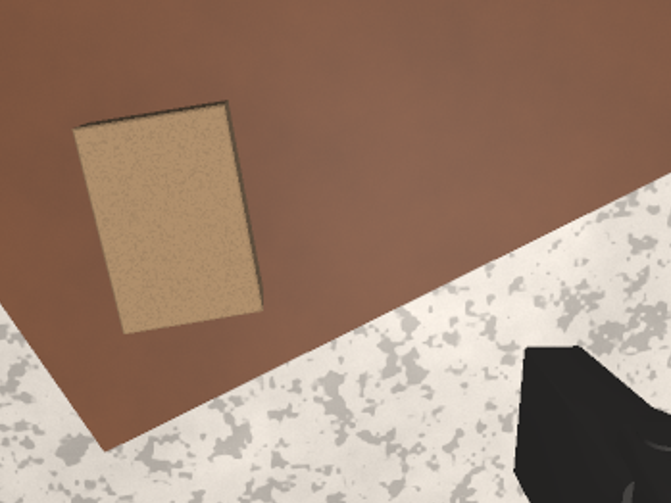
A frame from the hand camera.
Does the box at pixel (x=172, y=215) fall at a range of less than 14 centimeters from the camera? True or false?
false
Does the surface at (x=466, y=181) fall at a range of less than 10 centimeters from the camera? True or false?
false
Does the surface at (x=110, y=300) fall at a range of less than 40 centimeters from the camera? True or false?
true
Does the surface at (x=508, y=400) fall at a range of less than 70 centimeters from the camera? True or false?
true
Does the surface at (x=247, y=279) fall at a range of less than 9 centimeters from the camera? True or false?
false
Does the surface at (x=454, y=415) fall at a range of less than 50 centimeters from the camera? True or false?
true
